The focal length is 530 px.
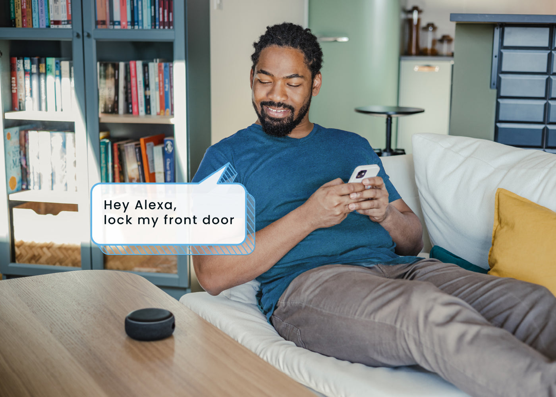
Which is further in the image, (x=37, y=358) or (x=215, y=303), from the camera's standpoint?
(x=215, y=303)

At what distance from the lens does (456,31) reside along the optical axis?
2426mm

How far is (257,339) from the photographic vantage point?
120 centimetres

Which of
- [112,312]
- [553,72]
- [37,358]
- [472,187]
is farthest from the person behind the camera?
[553,72]

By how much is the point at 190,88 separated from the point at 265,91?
0.95 m

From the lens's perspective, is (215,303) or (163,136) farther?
(163,136)

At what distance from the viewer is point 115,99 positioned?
245cm

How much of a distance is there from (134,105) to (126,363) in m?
1.82

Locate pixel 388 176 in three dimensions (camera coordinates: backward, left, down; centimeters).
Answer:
(-157, -33, -6)

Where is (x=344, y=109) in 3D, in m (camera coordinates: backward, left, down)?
(-4.38, -0.55, -0.74)

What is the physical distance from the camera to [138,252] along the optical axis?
8.67 feet

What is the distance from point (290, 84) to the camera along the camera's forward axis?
4.89 feet

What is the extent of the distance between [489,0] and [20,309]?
5558 mm

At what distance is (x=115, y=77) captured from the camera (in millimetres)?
2432

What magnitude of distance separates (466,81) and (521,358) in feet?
6.05

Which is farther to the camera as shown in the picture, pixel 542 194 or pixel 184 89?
pixel 184 89

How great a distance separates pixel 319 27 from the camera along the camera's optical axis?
4.07 metres

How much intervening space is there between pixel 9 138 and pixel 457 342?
2.31m

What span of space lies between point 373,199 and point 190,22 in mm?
1405

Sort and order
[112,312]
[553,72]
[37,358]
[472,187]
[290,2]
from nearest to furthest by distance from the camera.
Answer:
[37,358]
[112,312]
[472,187]
[553,72]
[290,2]

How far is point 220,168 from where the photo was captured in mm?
1413

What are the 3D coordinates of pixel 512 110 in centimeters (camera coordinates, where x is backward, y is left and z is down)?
(-237, -105, -40)

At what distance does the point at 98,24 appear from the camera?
2.35m
